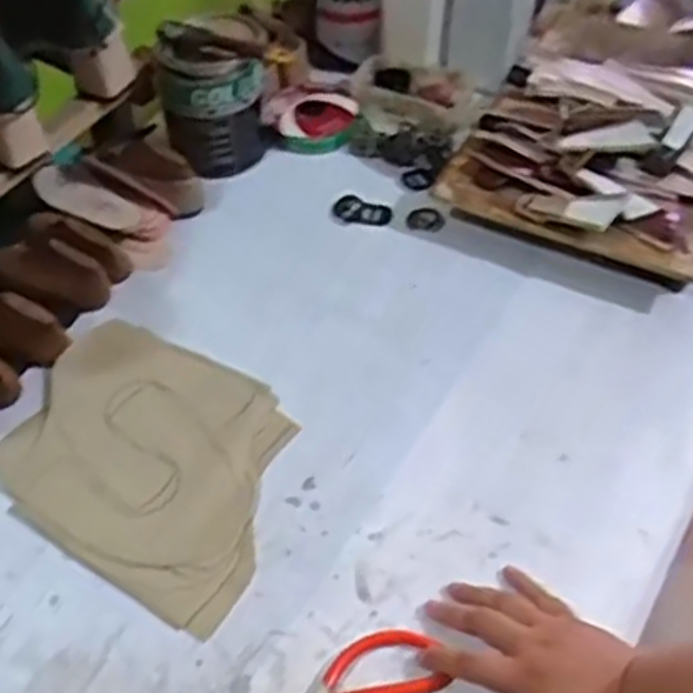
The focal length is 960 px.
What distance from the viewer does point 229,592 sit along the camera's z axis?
0.726 metres

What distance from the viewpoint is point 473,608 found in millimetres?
696

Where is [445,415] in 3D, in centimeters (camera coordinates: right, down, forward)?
(8.5, 6.1, 84.1)

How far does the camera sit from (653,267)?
906 millimetres

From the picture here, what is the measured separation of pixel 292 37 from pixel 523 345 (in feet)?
1.629

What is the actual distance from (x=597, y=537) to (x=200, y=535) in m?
0.314

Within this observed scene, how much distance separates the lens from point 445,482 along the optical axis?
790 mm

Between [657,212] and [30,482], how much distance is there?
618 millimetres

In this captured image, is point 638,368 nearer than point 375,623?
No

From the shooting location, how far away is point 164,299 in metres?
0.944

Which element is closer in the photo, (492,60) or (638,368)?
(638,368)

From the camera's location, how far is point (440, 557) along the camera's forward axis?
0.754 meters

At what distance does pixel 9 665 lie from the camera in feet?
2.252

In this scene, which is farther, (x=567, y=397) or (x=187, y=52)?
(x=187, y=52)

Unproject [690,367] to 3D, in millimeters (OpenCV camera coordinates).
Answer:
(305, 21, 889)

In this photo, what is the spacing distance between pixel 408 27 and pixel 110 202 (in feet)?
1.286

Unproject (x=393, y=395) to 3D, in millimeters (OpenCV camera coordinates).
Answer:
(42, 45, 862)

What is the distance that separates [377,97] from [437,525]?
527mm

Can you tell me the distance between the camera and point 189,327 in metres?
0.927

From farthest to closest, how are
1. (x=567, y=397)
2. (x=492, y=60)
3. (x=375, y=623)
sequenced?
(x=492, y=60) > (x=567, y=397) > (x=375, y=623)

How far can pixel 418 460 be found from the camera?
0.808 meters

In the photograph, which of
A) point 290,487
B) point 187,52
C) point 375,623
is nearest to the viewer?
point 375,623

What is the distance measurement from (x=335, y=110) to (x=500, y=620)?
0.627 meters
